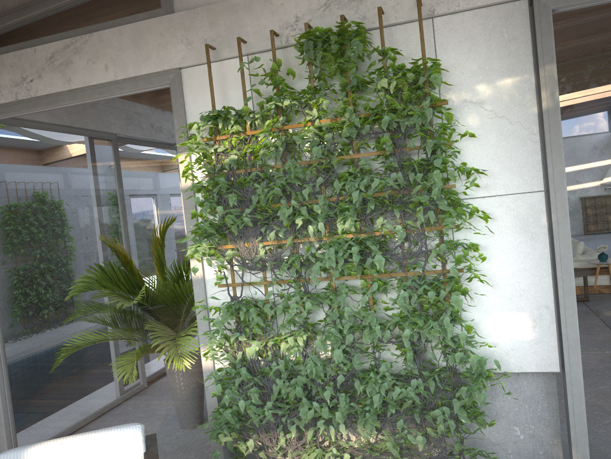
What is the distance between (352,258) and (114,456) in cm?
152

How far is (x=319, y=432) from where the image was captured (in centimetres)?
300

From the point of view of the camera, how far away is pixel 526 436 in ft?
9.42

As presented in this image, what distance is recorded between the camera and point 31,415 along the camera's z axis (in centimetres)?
381

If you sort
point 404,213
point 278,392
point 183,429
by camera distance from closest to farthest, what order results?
1. point 404,213
2. point 278,392
3. point 183,429

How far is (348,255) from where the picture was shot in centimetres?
279

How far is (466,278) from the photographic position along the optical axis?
2728 mm

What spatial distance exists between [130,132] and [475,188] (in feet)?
7.06

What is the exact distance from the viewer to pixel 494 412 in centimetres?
291

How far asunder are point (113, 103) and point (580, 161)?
277cm

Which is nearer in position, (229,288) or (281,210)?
(281,210)

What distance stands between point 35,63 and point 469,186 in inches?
114

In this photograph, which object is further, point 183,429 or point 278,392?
point 183,429

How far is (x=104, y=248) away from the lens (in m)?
3.52

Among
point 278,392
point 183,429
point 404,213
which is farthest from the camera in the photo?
point 183,429

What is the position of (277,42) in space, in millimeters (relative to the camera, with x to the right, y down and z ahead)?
(-161, -1062, 3013)

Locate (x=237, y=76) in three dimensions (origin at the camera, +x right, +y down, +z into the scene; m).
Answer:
(-0.40, -0.91, 3.14)

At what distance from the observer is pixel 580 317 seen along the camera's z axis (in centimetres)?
271

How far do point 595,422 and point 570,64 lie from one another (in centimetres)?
183

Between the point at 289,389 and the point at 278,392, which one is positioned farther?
the point at 278,392

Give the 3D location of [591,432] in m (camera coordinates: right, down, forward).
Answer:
(1.48, 1.05, 2.73)

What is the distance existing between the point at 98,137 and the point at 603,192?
3.00 metres

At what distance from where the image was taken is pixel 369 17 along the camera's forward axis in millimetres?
2854
